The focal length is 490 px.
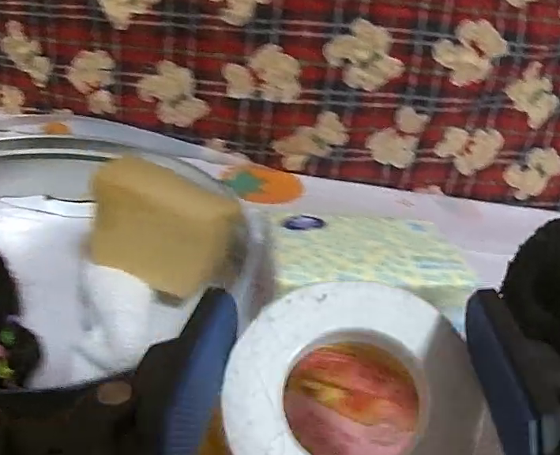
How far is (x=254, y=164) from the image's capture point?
0.54 m

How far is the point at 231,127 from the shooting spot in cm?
50.7

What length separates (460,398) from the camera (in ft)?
0.35

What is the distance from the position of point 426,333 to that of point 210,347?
53 mm

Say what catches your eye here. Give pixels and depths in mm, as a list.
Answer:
- white tape roll (348, 396): 188 mm

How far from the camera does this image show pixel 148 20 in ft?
1.45

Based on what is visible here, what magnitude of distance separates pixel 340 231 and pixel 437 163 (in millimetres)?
267

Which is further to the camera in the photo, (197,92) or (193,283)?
(197,92)

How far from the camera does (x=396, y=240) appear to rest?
12.25 inches

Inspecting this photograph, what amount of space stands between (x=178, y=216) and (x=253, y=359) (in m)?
0.15

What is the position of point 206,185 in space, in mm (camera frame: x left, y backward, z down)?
(49, -318, -27)

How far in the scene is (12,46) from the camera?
47.6cm

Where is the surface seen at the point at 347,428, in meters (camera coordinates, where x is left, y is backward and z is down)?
(-0.023, -0.173, 0.078)

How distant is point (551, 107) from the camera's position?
47.9 centimetres

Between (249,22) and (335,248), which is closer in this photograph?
(335,248)

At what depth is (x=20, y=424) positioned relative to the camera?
3.19 inches

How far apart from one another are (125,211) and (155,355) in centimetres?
16.7

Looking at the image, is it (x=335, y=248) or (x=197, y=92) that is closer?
(x=335, y=248)
